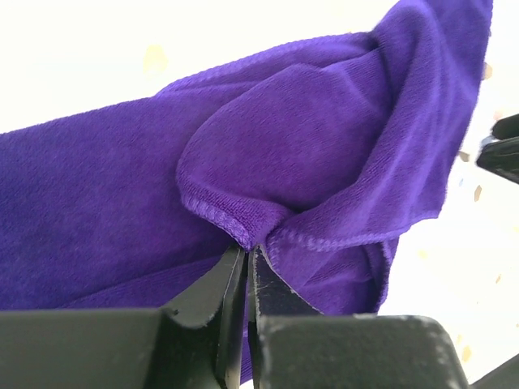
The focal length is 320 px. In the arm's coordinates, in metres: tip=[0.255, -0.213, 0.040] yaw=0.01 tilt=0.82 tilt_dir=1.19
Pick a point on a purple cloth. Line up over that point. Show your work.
Purple cloth: pixel (310, 149)
Where the gripper would land: (233, 239)
Offset right in the image ~ 0.035 m
Offset up in the image ~ 0.048 m
Image right, in the arm's axes = (cos(yaw), sin(yaw)) = (cos(0.01), sin(0.01)) = (1.000, 0.010)
Image up, in the arm's axes = (-sin(yaw), cos(yaw)) = (-0.010, 1.000)
Move = offset right * image right + offset up * image up = 0.035 * (1.000, 0.010) + 0.048 * (-0.010, 1.000) = (0.035, 0.048) m
Target = tip + move = (0.255, -0.213) + (0.035, 0.048) = (0.290, -0.165) m
Distance to move = sqrt(0.035**2 + 0.048**2) = 0.059 m
Lined up before moving (within 0.02 m)? 0.059 >= 0.02, so no
